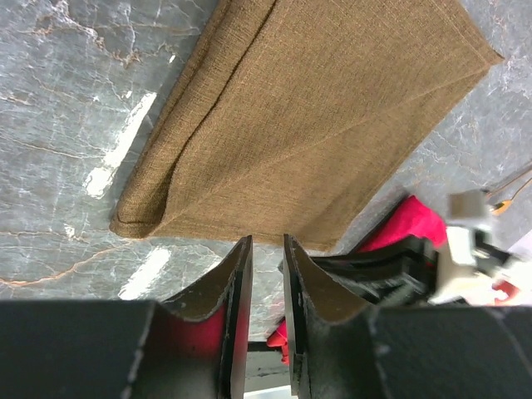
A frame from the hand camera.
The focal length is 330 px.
Euclidean distance, fingertips → the red cloth at [412, 219]? Reply in plain English.
The gap is 11.3 inches.
